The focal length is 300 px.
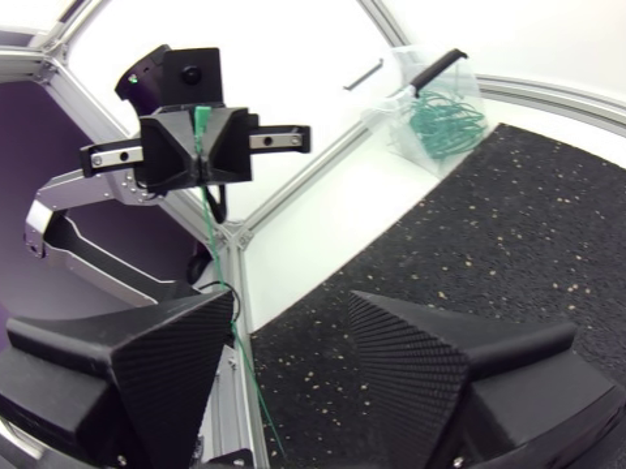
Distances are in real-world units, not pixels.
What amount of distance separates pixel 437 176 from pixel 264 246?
435 millimetres

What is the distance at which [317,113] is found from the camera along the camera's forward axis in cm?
73.4

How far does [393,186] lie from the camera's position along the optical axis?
54.4cm

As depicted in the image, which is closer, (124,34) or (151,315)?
(151,315)

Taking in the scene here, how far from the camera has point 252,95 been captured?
0.671 meters

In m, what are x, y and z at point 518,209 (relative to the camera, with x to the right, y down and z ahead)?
(0.264, -0.029, 0.313)

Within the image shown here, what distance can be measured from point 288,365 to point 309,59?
2.247 feet

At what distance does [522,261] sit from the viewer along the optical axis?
0.273 meters

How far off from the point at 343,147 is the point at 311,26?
1.106 feet

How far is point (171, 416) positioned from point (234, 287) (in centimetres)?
56.9

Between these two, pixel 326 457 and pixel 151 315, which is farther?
pixel 326 457

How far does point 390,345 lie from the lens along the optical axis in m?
0.081

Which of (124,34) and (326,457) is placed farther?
(124,34)

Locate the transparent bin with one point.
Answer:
[385,115]

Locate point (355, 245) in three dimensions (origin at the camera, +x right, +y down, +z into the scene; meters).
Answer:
(0.072, 0.019, 0.504)

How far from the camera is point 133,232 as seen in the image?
1485 millimetres

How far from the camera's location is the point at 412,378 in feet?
0.221

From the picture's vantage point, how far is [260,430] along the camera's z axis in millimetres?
334
